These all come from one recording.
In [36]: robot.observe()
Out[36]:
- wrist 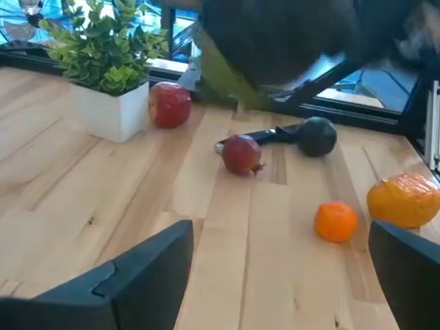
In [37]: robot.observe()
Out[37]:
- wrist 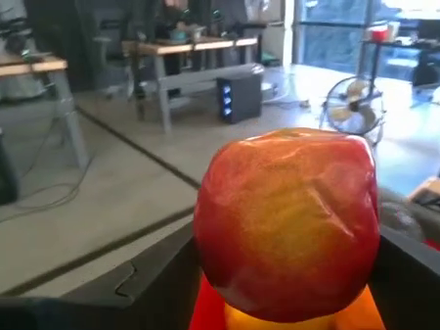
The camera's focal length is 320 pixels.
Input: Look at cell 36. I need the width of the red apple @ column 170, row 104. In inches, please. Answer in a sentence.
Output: I'd estimate 2.3 in.
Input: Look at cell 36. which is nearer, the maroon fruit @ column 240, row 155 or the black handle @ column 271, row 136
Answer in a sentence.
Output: That's the maroon fruit.
